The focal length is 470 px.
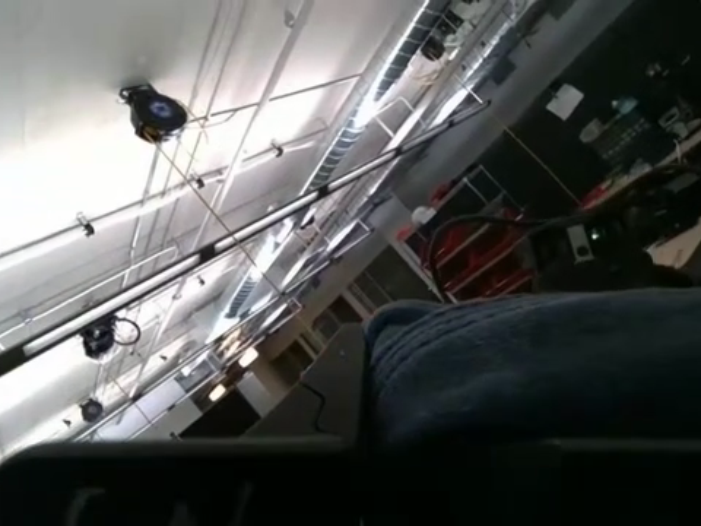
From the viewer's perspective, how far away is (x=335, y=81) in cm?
423.6

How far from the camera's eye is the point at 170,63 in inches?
104.02

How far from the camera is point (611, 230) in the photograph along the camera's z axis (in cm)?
27.6

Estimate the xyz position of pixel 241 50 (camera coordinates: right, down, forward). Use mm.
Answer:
(-707, -1377, 3033)

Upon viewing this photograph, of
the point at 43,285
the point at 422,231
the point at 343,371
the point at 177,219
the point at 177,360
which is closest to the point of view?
the point at 343,371

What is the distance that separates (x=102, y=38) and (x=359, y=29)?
2288 millimetres

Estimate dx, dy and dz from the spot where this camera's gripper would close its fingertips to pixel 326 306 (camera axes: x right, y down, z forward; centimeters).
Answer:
(-29.2, 48.3, 539.8)

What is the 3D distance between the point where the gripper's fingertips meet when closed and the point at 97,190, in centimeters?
328.6

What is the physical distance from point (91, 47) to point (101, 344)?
2.22 meters

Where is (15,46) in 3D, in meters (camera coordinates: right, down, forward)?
(-1.415, -0.916, 1.923)

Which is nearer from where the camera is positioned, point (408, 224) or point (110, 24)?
point (110, 24)

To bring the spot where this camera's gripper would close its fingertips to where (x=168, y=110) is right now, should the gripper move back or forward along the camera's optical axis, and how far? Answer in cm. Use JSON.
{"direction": "forward", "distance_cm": 244.3}

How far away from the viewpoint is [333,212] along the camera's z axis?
5.44 meters

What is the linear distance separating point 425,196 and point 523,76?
5.162ft

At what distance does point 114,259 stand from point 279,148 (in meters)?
1.72

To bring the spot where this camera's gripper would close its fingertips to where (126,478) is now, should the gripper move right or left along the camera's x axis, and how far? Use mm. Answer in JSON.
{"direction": "left", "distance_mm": 22}

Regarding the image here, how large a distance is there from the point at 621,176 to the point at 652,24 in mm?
1221

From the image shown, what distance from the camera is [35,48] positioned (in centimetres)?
199.3

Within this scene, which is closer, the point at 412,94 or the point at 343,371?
the point at 343,371

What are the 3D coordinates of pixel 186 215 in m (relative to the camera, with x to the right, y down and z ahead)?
(-1.402, -0.404, 3.970)

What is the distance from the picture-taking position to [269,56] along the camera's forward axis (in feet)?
10.81

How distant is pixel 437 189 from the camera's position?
213.66 inches

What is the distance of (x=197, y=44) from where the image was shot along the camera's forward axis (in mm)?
2697

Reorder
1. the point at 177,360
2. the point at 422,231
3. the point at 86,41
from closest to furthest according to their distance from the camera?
1. the point at 86,41
2. the point at 177,360
3. the point at 422,231

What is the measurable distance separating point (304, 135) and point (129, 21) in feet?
7.82

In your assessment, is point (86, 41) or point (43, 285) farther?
point (43, 285)

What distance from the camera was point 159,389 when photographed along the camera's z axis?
4520mm
